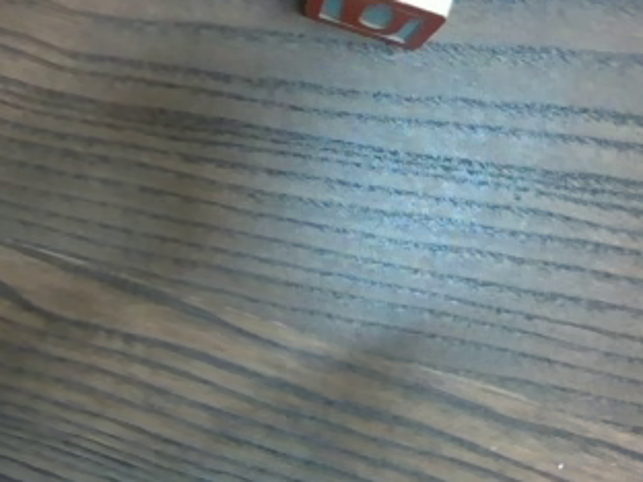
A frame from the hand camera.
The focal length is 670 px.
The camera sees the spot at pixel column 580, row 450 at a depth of 181 millimetres.
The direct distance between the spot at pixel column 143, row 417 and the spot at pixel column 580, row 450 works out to 116 millimetres.
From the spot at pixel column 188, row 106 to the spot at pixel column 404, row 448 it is 105 millimetres.
